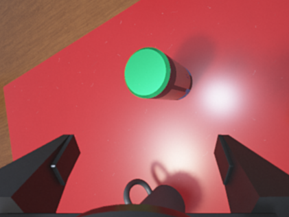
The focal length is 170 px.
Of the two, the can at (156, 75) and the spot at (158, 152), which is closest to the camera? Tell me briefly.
Going with the can at (156, 75).
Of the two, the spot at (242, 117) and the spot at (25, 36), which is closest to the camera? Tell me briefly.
Going with the spot at (242, 117).
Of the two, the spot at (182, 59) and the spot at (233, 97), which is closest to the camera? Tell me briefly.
Going with the spot at (233, 97).
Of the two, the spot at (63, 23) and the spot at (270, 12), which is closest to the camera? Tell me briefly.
Going with the spot at (270, 12).
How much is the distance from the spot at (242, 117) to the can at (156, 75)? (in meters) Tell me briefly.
Best guess: 0.165 m.
